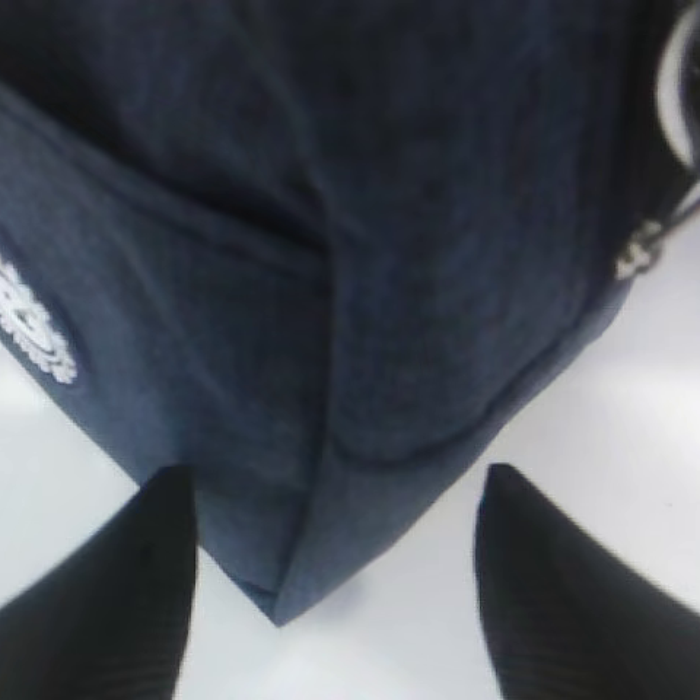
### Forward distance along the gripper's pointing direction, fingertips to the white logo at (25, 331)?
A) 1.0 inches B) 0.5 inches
A) 1.0 inches

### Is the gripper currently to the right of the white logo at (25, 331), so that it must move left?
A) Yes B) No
A) Yes

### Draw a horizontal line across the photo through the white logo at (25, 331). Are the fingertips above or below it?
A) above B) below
B) below

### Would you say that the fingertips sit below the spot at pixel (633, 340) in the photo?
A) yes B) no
A) yes

